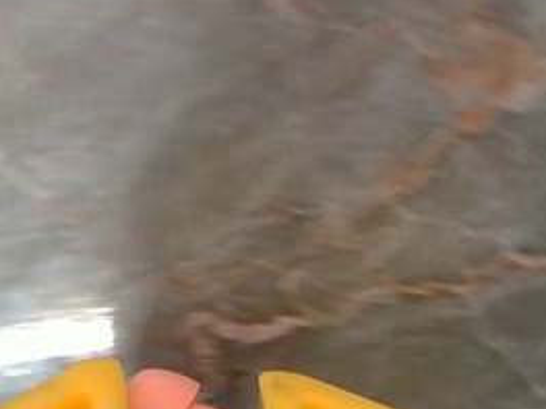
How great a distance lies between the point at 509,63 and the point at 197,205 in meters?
0.038

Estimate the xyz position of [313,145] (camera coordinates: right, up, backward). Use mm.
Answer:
(4, 7, -91)

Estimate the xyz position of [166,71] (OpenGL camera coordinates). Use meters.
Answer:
(-0.012, 0.015, -0.091)

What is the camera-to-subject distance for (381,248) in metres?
0.094

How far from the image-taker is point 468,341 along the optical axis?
0.318ft

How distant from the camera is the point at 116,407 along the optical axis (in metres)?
0.081

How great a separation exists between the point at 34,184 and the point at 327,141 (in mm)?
36

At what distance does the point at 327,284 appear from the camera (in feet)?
0.318

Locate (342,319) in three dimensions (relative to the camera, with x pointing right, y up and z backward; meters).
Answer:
(0.008, -0.013, -0.098)

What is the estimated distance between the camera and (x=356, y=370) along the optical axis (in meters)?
0.100

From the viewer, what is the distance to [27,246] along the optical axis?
0.330ft

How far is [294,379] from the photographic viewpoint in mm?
90

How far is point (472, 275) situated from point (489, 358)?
0.034 feet

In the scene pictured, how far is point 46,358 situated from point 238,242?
0.031 metres

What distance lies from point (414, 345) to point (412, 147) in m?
0.024

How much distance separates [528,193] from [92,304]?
0.175 ft

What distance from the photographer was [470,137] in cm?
8.9

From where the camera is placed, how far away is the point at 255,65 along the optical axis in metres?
0.089
